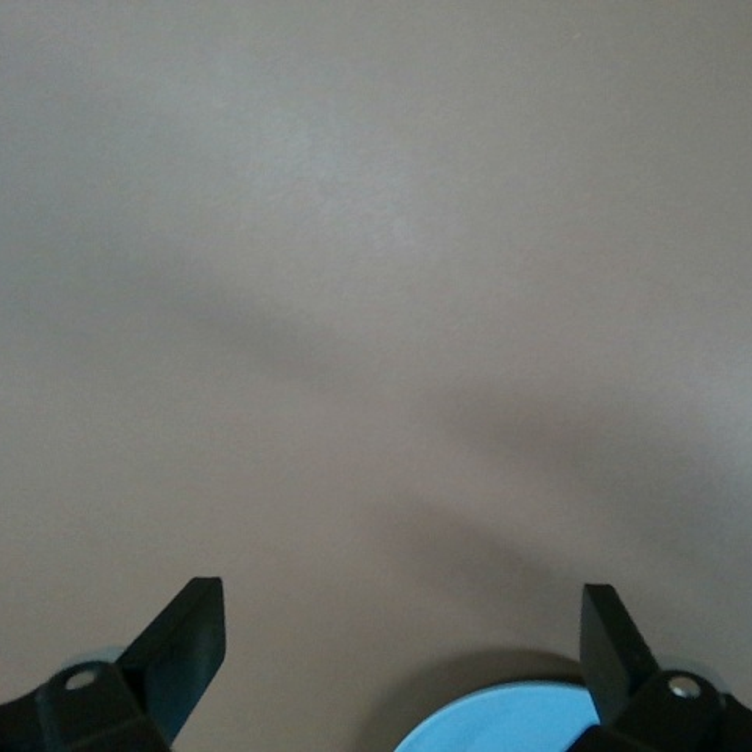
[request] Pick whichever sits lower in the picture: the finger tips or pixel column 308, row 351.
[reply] the finger tips
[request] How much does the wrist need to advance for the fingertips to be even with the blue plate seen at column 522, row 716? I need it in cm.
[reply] 16.6 centimeters
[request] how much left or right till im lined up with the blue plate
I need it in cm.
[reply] 5.6 centimeters right
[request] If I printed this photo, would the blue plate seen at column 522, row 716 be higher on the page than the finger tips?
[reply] no
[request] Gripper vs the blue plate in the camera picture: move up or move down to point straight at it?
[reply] down
